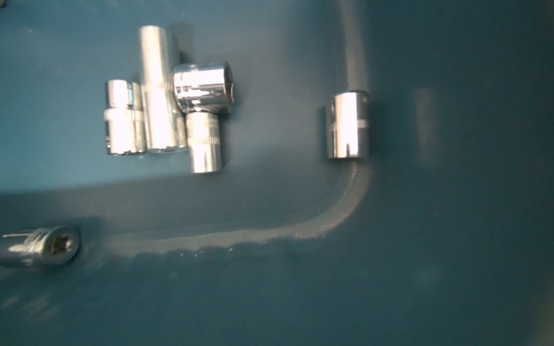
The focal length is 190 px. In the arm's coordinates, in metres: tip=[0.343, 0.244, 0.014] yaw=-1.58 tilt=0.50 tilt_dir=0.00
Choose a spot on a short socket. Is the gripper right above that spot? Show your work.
Short socket: pixel (345, 120)
Going straight down, the gripper lands at: (271, 280)
Gap right in the image ≈ 0.033 m
Gap up in the image ≈ 0.072 m
Image right, in the arm's axes = (cos(yaw), sin(yaw)) = (cos(-1.58), sin(-1.58)) = (-0.009, -1.000)
Image up, in the arm's axes = (-sin(yaw), cos(yaw)) = (1.000, -0.009)
Move = gap right · image right + gap up · image up = 0.033 · (-0.009, -1.000) + 0.072 · (1.000, -0.009) = (0.072, -0.034) m
Goal = tip + move = (0.343, 0.244) + (0.072, -0.034) = (0.415, 0.210) m
Distance to move = √(0.072² + (-0.034)²) = 0.080 m
Lined up (within 0.02 m)? 0.080 ≥ 0.02, so no
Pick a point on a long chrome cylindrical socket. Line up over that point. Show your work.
Long chrome cylindrical socket: pixel (166, 135)
Going straight down, the gripper lands at: (271, 280)
Gap right in the image ≈ -0.049 m
Gap up in the image ≈ 0.066 m
Image right, in the arm's axes = (cos(yaw), sin(yaw)) = (cos(-1.58), sin(-1.58)) = (-0.009, -1.000)
Image up, in the arm's axes = (-sin(yaw), cos(yaw)) = (1.000, -0.009)
Move = gap right · image right + gap up · image up = -0.049 · (-0.009, -1.000) + 0.066 · (1.000, -0.009) = (0.066, 0.048) m
Goal = tip + move = (0.343, 0.244) + (0.066, 0.048) = (0.409, 0.292) m
Distance to move = √(0.066² + 0.048²) = 0.082 m
Lined up to begin with (within 0.02 m)? 0.082 ≥ 0.02, so no
